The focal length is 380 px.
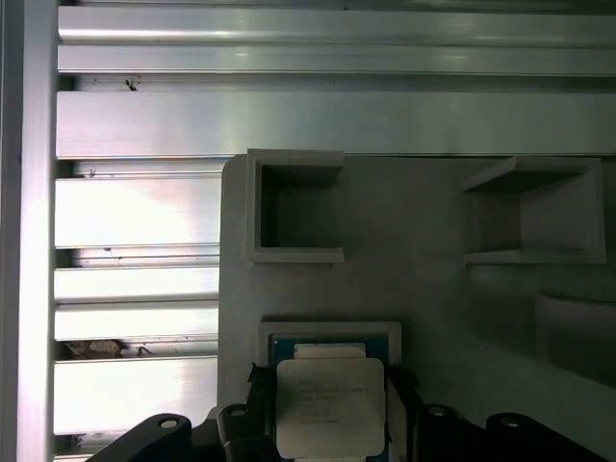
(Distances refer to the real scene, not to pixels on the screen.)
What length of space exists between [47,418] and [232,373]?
8.2 cm

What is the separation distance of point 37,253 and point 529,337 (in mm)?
222

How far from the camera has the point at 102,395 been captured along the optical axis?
0.164 meters

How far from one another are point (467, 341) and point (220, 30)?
18.1cm

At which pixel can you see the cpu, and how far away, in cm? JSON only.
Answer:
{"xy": [321, 405], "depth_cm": 14.8}

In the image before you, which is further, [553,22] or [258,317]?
[553,22]

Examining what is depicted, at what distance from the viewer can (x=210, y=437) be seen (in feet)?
0.352

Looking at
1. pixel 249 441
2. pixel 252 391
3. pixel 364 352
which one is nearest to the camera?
pixel 249 441

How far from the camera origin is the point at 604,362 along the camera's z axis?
5.39 inches

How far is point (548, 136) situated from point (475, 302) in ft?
0.291

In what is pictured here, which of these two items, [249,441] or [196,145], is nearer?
[249,441]

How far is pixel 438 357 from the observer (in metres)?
0.167

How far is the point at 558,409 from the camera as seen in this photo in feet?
0.555

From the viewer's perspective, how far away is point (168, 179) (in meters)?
0.170

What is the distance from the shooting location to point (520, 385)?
169 mm

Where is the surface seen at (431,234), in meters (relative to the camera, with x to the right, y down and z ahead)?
(0.056, -0.001, 0.169)

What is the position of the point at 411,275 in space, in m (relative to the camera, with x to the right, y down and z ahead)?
(0.046, 0.017, 0.168)

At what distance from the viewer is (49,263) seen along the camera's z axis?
0.543ft
